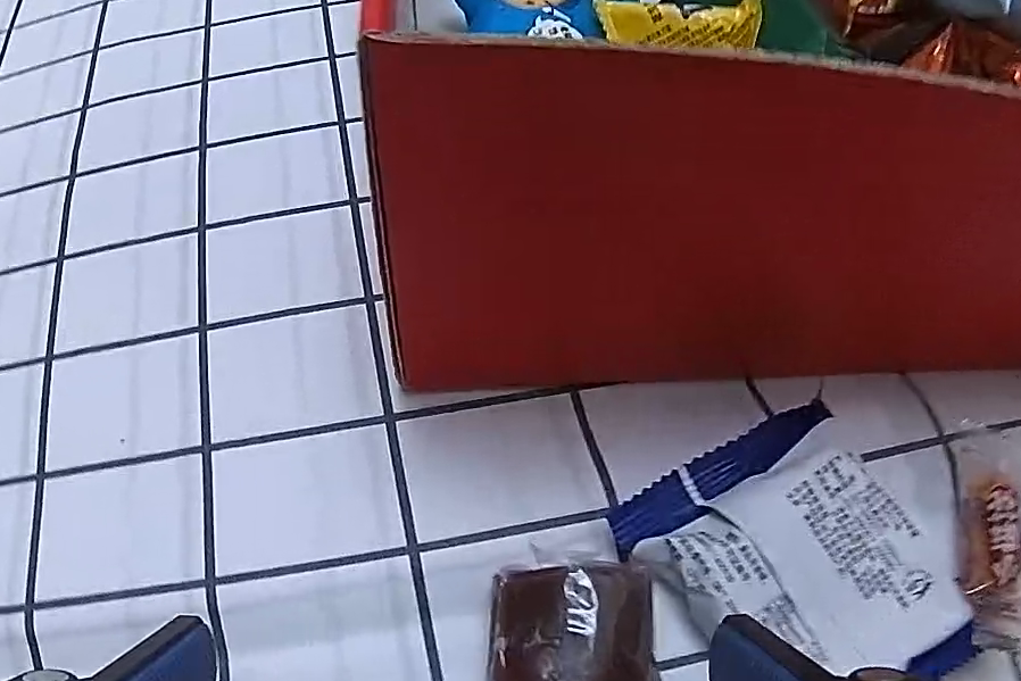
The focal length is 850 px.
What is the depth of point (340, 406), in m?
0.218
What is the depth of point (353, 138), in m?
0.268
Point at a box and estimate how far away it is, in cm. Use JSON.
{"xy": [589, 212], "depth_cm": 15.9}
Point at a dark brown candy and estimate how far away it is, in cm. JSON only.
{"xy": [571, 628], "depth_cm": 16.7}
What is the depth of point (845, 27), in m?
0.251
